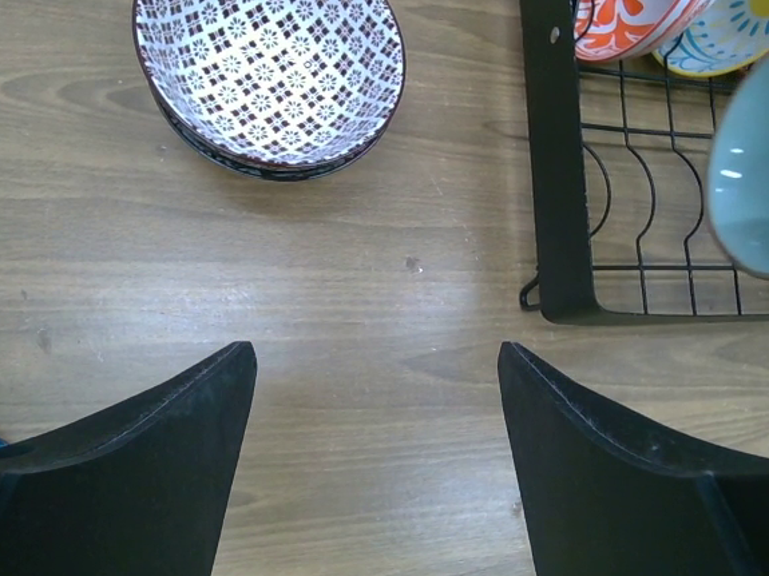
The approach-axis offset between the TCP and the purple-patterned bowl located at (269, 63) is 18.8 cm.
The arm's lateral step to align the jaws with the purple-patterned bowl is 6.2 cm to the left.
